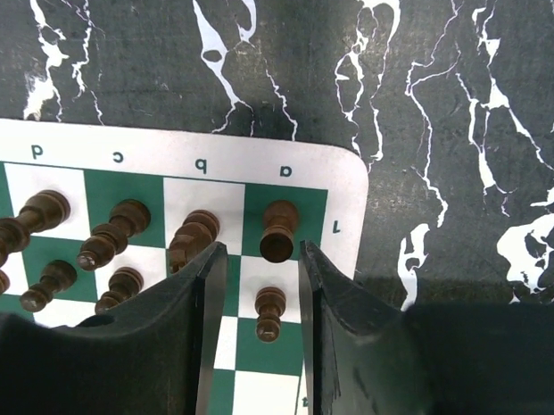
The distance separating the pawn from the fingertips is 4.9 cm.
